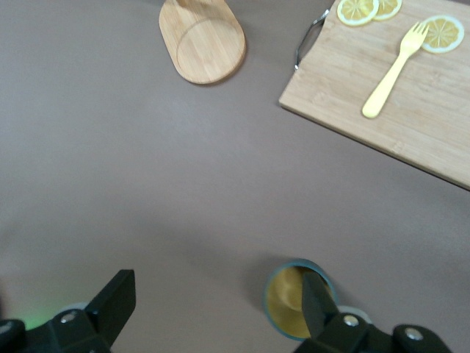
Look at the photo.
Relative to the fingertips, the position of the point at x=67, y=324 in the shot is lower.
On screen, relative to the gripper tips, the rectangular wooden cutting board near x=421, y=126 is higher.
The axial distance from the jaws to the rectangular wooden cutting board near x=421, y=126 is 23.9 cm.
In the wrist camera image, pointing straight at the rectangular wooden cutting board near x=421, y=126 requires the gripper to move up.
